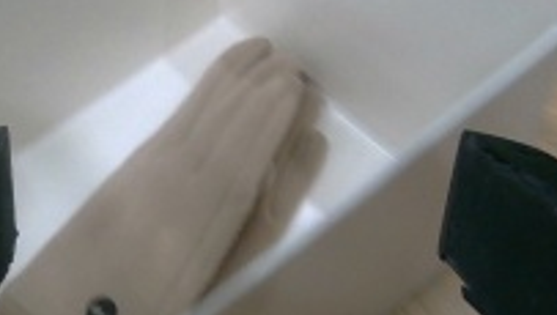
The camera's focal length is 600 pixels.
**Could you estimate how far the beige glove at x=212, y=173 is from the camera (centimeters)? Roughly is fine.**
The camera is 28 centimeters from the beige glove at x=212, y=173.

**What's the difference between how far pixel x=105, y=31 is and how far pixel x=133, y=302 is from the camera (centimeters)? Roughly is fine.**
7 centimeters more distance.

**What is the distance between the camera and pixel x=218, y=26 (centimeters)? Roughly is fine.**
Roughly 38 centimeters from the viewpoint.

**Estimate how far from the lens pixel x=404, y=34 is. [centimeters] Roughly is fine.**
Pixel x=404, y=34 sits about 26 centimeters away.

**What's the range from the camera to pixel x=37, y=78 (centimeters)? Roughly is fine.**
About 32 centimeters from the camera.

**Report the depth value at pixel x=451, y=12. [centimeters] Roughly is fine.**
It's about 23 centimeters away.

